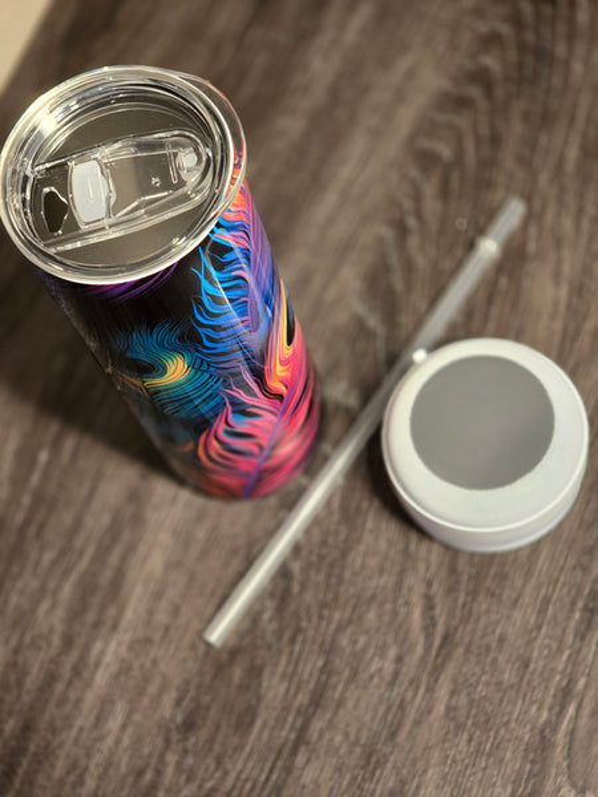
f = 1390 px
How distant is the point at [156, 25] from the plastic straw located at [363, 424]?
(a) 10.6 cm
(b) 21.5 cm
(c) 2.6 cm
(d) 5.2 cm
b
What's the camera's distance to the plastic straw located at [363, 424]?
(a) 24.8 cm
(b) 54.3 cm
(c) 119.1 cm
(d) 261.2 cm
b
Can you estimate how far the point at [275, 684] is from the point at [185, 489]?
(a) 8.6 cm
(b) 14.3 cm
a
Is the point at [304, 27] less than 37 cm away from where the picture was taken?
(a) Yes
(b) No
b
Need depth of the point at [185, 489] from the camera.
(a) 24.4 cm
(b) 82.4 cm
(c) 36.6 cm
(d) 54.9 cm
d
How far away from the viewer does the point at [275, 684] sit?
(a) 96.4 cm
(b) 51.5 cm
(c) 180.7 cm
b
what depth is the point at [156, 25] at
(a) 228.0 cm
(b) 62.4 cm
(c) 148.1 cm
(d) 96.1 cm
b
